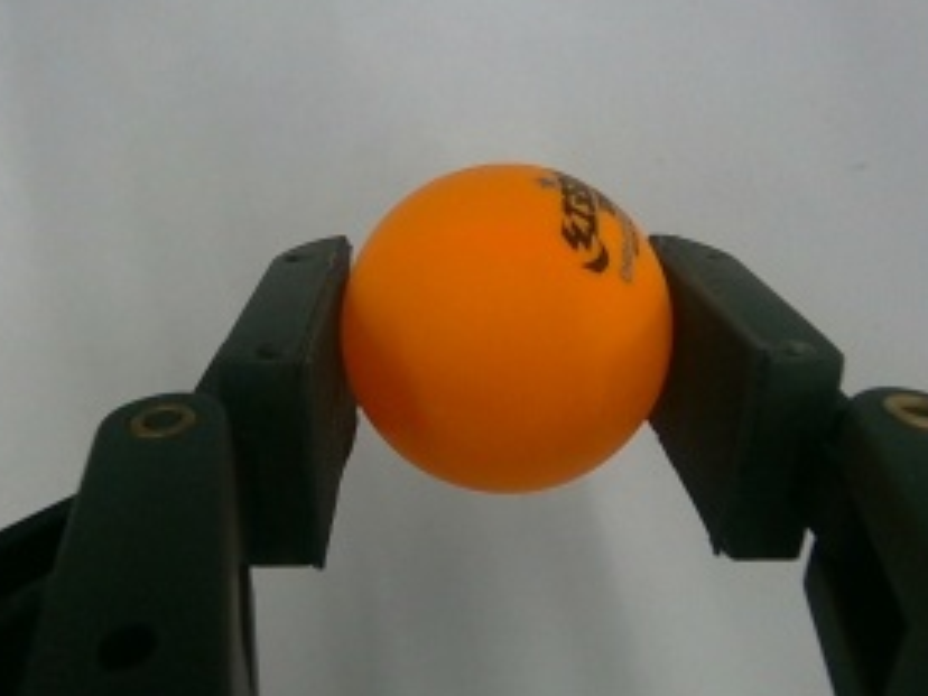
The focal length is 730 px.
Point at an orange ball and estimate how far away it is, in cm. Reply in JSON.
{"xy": [509, 297], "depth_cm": 8.4}
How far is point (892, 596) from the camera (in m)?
0.06
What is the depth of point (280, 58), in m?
0.18
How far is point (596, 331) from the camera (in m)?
0.08
